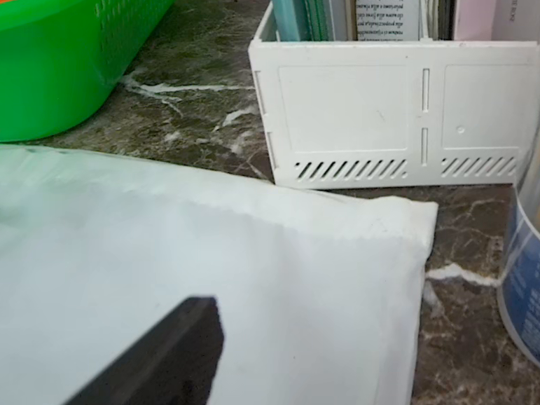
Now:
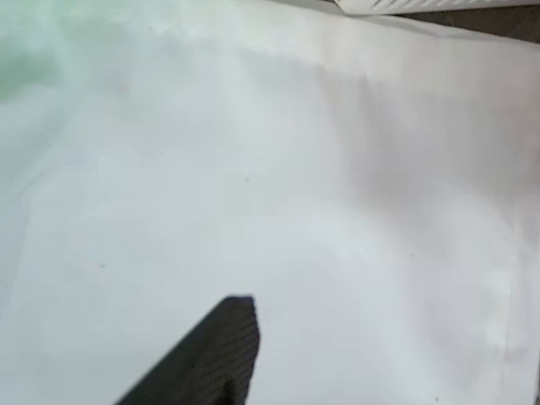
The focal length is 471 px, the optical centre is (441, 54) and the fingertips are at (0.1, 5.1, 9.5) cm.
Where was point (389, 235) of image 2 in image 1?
[283, 347]
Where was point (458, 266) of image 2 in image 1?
[336, 371]
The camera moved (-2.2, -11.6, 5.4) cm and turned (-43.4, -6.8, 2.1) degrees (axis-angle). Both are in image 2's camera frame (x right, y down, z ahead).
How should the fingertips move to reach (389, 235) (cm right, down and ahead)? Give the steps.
In image 1: (283, 347)
Lens distortion: small
Corrected for the turn = (283, 347) rotated by (43.4, 6.8, -2.1) degrees = (365, -41)
Disparity in y = -41 - 235 = -276 px
Pixels from centre = -41 - 54 = -95 px
Depth = (focal length * move down - pixels from centre * move ahead) / disparity = (471 * (-11.6) - (-95) * 5.4) / (-276) = (-5463.6 - (-513)) / (-276) = -4950.6 / (-276) = 17.9 cm
Right of the camera ~ -2.0 cm
Down from the camera ~ 6.4 cm
Offset = (right, down, depth) - fingertips = (-2.0, 6.4, 17.9) - (0.1, 5.1, 9.5) = (-2.1, 1.3, 8.4) cm
Would closing now pinch that exact spot? no
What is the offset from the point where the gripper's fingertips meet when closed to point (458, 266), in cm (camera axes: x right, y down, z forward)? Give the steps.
In image 1: (336, 371)
Lens distortion: small
Corrected for the turn = (336, 371) rotated by (43.4, 6.8, -2.1) degrees = (411, -24)
Disparity in y = -24 - 266 = -290 px
Pixels from centre = -24 - 54 = -78 px
Depth = (focal length * move down - pixels from centre * move ahead) / disparity = (471 * (-11.6) - (-78) * 5.4) / (-290) = (-5463.6 - (-421.2)) / (-290) = -5042.4 / (-290) = 17.4 cm
Right of the camera ~ 0.6 cm
Down from the camera ~ 7.3 cm
Offset = (right, down, depth) - fingertips = (0.6, 7.3, 17.4) - (0.1, 5.1, 9.5) = (0.5, 2.2, 7.9) cm
Would closing now pinch that exact spot? no
